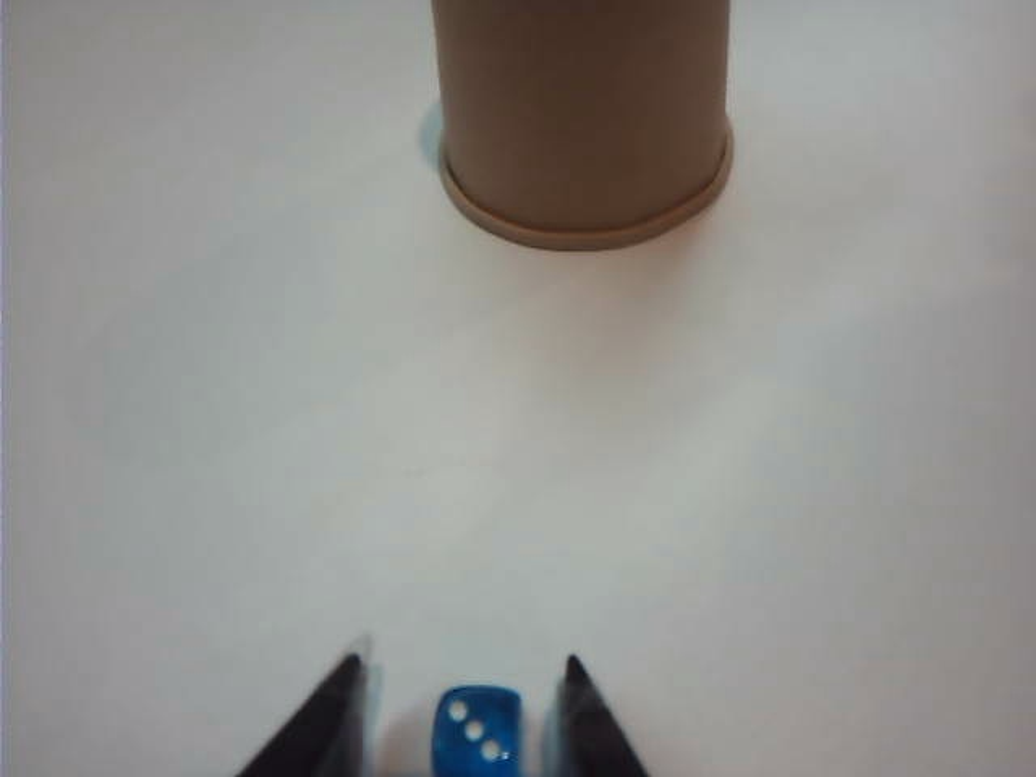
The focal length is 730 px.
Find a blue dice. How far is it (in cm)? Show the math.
Location: (476, 735)
Opposite edges: (433, 731), (520, 731)
Size in the image = 520 - 433 = 87 px
True size: about 1.2 cm
Distance from the camera = focal length * true size / size in the image = 730 * 1.2 / 87 = 10.1 cm
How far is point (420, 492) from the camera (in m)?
0.132
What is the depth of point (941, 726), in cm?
10.4
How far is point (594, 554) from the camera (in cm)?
12.3
